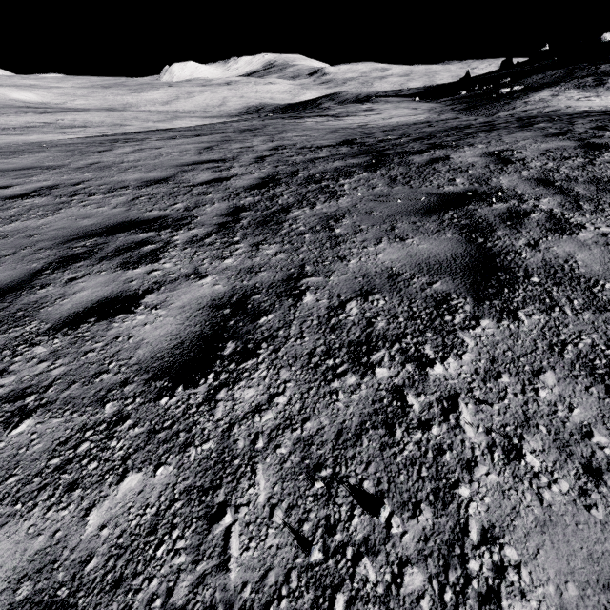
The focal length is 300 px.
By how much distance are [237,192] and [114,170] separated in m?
3.75

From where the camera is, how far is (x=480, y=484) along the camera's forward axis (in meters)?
1.19

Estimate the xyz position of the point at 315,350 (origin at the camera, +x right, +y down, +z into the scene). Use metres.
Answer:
(0.07, 0.28, 1.86)

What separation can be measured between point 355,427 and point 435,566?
1.80ft

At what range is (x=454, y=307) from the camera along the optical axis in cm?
209

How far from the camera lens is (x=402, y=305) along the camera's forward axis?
7.06 feet

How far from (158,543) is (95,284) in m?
2.30

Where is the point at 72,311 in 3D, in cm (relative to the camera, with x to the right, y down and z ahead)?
(-179, 5, 236)

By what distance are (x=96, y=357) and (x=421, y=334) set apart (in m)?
2.04

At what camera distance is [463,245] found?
2.81 metres

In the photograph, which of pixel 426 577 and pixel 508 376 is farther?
pixel 508 376

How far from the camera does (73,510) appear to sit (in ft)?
3.99

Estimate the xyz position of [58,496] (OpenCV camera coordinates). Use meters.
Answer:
(-1.02, 0.79, 1.26)

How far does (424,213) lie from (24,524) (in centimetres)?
388

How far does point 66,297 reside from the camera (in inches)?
99.3

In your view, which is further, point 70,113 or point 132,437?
point 70,113

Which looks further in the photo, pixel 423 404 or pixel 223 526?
pixel 423 404

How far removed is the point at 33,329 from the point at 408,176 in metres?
4.99

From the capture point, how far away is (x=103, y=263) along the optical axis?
3.02m

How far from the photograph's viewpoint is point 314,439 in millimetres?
1395

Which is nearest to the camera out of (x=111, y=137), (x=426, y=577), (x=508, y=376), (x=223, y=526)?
(x=426, y=577)

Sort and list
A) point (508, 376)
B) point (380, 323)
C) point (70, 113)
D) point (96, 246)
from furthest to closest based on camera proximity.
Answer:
point (70, 113) > point (96, 246) > point (380, 323) > point (508, 376)

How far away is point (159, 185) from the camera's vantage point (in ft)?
18.2
